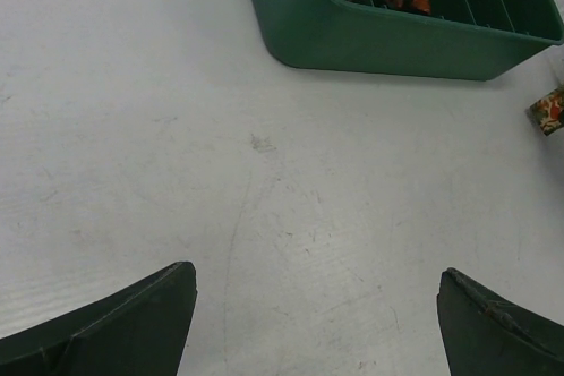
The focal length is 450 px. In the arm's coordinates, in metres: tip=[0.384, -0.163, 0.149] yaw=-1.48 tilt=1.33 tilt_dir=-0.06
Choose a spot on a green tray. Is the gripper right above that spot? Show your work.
Green tray: pixel (494, 18)
Spot straight below the gripper: (201, 331)
Error right in the picture: about 0.229 m
Error up in the picture: about 0.313 m
Picture right, in the arm's axes = (cos(yaw), sin(yaw)) = (cos(-1.48), sin(-1.48)) = (0.091, -0.996)
Picture up, in the arm's axes = (-sin(yaw), cos(yaw)) = (0.996, 0.091)
Move = error right * picture right + error up * picture up = 0.229 * (0.091, -0.996) + 0.313 * (0.996, 0.091) = (0.333, -0.200) m
New position = tip + move = (0.384, -0.163) + (0.333, -0.200) = (0.717, -0.363) m
Length of the move = sqrt(0.333^2 + (-0.200)^2) = 0.388 m
Lined up (within 0.02 m)? 0.388 >= 0.02, so no
